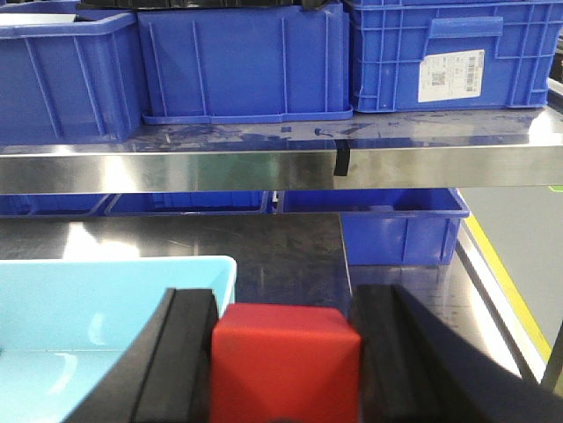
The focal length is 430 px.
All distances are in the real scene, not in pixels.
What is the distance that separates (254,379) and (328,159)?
48.5 cm

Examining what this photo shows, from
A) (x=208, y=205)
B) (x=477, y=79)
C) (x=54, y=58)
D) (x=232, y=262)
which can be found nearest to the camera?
(x=232, y=262)

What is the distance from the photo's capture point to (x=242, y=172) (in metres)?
0.580

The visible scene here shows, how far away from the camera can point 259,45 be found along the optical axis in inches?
26.75

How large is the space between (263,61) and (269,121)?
0.309 feet

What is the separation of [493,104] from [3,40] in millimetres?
737

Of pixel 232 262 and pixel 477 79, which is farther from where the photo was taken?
pixel 477 79

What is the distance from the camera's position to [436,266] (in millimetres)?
1167

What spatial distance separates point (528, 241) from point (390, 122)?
4.927 ft

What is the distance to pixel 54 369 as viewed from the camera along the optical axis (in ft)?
1.293

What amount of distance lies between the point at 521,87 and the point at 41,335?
2.460 ft

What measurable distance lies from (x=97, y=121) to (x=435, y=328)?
0.623m

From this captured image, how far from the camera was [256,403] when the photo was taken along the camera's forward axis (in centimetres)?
9.7

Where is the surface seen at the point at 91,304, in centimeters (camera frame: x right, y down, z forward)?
(-16.9, 9.6, 38.9)

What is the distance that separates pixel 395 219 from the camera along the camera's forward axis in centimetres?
111.0

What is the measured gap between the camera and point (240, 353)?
9.4 centimetres

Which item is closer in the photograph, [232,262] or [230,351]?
[230,351]

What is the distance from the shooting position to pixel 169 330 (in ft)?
0.302

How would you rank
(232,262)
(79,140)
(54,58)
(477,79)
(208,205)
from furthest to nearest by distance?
1. (208,205)
2. (477,79)
3. (79,140)
4. (54,58)
5. (232,262)

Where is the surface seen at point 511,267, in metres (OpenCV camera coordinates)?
(0.903, 0.280, 1.729)

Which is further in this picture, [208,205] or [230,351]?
[208,205]

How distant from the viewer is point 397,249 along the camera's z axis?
1158 mm

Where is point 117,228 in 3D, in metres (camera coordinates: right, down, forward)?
(-0.232, 0.046, 0.615)
